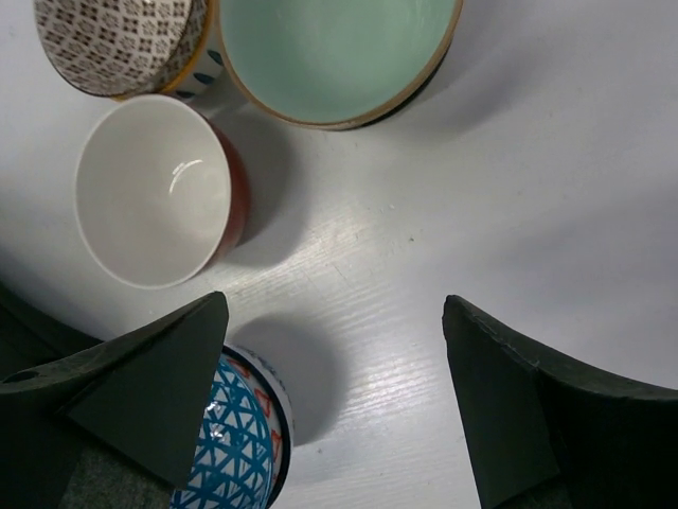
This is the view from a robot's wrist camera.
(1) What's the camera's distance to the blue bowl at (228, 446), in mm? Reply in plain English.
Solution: I'd estimate 213 mm.
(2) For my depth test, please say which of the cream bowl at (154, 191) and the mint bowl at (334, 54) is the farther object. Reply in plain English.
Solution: The cream bowl, I'd say.
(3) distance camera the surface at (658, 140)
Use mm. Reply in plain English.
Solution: Roughly 221 mm from the viewpoint.
